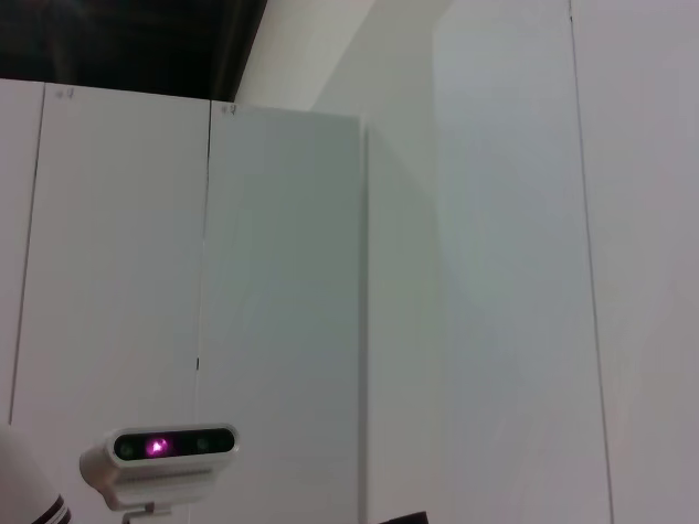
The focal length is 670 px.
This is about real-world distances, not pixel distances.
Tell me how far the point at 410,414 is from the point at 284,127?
2.227 ft

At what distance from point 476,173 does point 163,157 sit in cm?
69.6

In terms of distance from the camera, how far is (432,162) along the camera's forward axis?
1.16m

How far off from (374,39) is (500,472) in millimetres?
954

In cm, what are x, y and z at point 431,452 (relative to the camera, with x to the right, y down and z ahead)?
(13.8, 32.2, 112.6)

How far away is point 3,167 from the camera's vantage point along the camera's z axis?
51.89 inches

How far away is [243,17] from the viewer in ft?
8.94

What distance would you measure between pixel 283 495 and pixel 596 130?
924mm

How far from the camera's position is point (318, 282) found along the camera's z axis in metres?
1.42

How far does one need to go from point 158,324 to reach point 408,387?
1.658 ft

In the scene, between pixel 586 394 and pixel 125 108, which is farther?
pixel 125 108

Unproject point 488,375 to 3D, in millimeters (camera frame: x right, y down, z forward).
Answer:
(200, 164, 961)

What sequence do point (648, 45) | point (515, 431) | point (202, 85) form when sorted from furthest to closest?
1. point (202, 85)
2. point (515, 431)
3. point (648, 45)

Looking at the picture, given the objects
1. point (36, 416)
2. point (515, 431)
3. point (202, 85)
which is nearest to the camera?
point (515, 431)

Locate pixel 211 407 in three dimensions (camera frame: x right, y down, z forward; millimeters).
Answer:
(-271, 287, 1319)

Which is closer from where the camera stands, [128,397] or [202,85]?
[128,397]

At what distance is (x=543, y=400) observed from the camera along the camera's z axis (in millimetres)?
834

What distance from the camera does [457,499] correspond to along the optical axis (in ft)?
3.39

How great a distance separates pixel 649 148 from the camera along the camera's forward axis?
67.8cm

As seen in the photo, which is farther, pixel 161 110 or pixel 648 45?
pixel 161 110

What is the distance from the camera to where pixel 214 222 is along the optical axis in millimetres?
1392

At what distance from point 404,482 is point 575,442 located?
1.689ft

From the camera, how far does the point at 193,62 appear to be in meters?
3.40
